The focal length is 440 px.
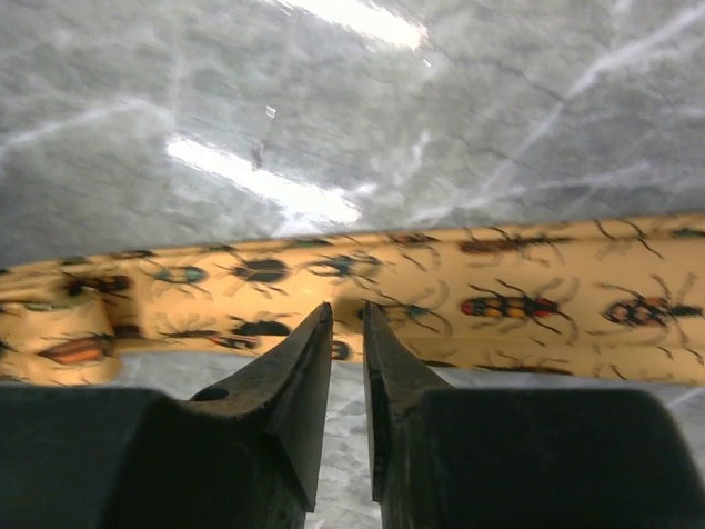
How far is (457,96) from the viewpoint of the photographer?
13.4cm

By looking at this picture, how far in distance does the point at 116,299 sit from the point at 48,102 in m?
0.081

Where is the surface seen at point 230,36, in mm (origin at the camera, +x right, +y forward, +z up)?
(-40, 144, 76)

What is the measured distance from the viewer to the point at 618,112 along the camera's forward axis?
0.411 feet

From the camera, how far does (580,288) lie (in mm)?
142

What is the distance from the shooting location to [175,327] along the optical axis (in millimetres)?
186

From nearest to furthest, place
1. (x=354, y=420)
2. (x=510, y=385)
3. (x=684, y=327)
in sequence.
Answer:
1. (x=684, y=327)
2. (x=510, y=385)
3. (x=354, y=420)

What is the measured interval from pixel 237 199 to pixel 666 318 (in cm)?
15.4

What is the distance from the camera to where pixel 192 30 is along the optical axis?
0.146 m

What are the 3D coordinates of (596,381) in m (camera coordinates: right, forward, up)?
(0.089, 0.157, -0.043)

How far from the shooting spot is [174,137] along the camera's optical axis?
6.36 inches

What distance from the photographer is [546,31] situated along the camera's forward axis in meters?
0.123

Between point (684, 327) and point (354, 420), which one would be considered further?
point (354, 420)

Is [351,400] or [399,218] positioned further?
[351,400]

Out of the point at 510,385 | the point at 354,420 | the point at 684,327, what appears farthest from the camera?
the point at 354,420

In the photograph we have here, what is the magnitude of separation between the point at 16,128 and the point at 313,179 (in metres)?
0.127

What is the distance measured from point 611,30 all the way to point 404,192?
0.074m

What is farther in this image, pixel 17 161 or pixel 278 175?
pixel 17 161

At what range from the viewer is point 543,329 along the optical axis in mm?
150

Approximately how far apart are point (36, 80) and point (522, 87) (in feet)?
0.580

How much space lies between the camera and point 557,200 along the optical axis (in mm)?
138

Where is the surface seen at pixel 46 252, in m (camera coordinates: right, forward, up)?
(-0.137, 0.196, 0.005)

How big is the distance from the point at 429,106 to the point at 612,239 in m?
0.072
